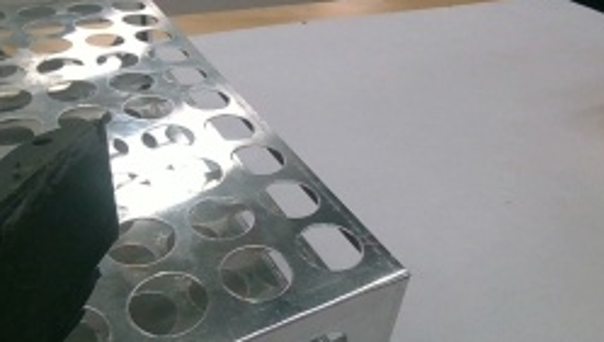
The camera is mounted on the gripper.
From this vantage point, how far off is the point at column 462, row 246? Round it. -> 27 centimetres.
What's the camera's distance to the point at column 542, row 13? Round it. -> 61 centimetres.
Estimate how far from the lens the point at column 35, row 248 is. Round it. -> 7 centimetres.
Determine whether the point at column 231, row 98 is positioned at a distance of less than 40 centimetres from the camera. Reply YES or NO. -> YES.
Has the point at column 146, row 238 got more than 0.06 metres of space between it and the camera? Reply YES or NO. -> YES.
